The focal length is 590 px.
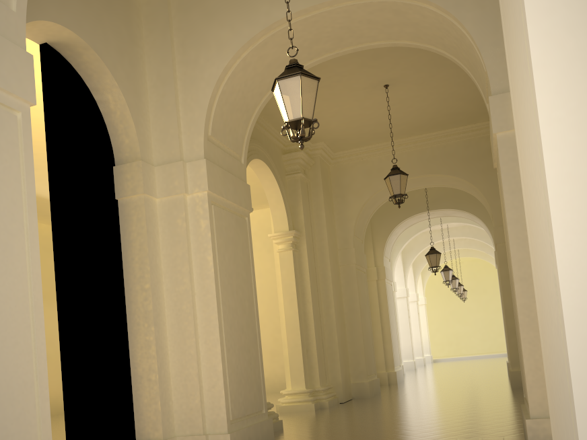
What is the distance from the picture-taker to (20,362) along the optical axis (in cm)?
428

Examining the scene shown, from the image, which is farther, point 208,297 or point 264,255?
point 264,255

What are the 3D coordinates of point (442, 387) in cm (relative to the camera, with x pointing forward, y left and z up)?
(1599, -418, -466)

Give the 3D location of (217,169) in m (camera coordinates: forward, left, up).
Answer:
(8.24, 1.03, 0.68)

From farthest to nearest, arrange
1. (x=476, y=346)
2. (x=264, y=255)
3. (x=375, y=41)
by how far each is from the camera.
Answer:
1. (x=476, y=346)
2. (x=264, y=255)
3. (x=375, y=41)

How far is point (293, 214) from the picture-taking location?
48.2 ft

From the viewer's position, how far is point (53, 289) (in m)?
20.7

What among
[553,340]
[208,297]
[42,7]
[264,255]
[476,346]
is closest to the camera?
[553,340]

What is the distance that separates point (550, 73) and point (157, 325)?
6.05m

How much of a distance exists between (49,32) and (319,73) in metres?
5.87

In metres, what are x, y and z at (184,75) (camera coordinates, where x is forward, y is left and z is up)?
(8.28, 1.46, 1.90)

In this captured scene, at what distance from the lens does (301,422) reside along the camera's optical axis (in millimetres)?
11066

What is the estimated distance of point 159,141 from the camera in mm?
8119

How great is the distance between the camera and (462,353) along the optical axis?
39.5 m

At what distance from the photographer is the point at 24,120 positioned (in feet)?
16.1

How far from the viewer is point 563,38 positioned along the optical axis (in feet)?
7.64

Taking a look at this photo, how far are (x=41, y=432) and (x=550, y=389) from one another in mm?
3620

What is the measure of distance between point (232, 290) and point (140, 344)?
57.5 inches

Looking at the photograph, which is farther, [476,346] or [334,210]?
[476,346]

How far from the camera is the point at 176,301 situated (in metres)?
7.63

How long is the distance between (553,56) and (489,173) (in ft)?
43.7

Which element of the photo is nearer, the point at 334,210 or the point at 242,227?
the point at 242,227

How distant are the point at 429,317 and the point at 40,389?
38.4 meters
